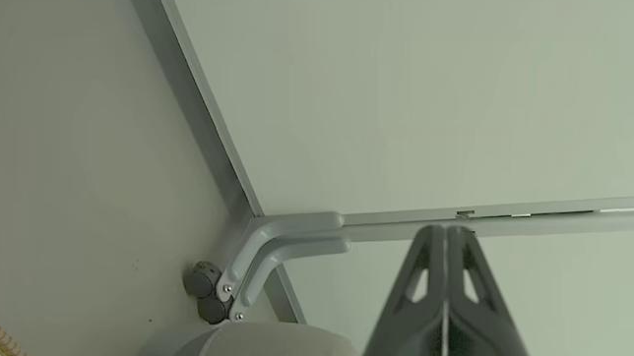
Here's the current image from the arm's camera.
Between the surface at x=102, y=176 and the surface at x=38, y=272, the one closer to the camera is the surface at x=38, y=272.
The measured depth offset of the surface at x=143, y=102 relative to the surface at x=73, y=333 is 6.7 inches.
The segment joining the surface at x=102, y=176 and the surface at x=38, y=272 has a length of 6.3 inches.
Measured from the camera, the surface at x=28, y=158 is 25.4 inches away.
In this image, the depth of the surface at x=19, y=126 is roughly 25.2 inches.
